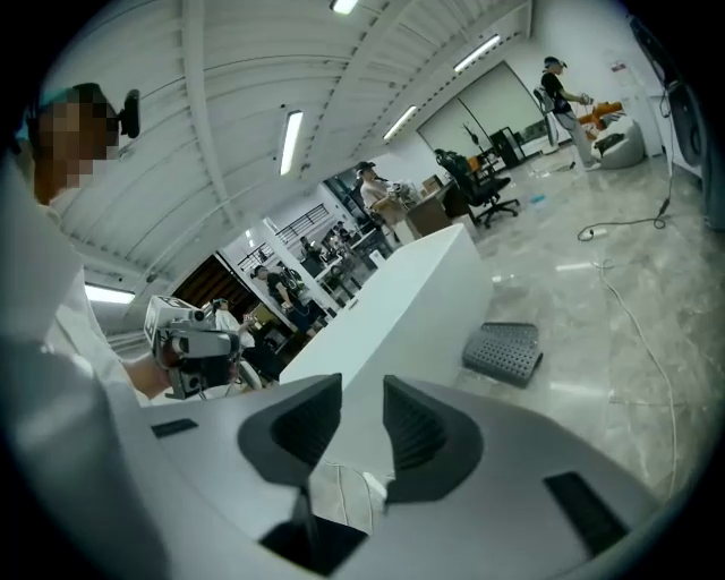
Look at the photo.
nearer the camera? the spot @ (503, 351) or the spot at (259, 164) The spot @ (503, 351).
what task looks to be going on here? People operating hand-held grippers, possibly recording demos.
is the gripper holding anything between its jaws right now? No, there's nothing gripped between the jaws.
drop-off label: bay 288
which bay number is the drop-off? Bay 288.
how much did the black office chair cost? Can't tell from a photo.
